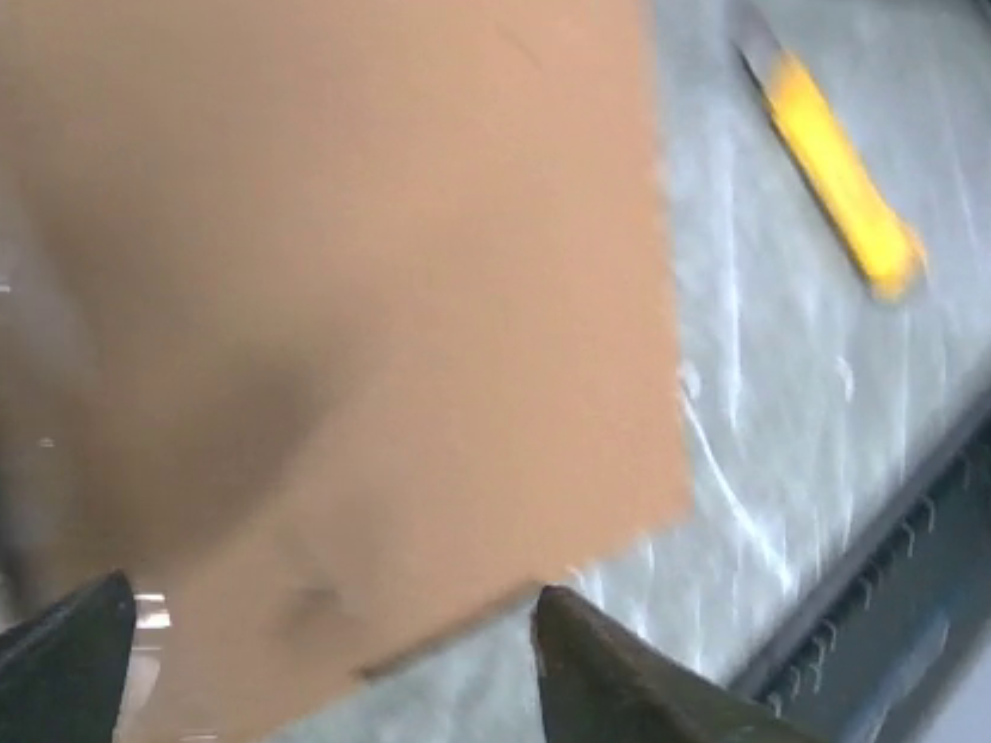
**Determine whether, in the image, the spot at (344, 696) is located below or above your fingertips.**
below

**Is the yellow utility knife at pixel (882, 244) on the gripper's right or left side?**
right

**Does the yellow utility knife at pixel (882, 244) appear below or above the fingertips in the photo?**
above

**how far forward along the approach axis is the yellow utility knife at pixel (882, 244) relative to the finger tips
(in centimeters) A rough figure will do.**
25 centimeters

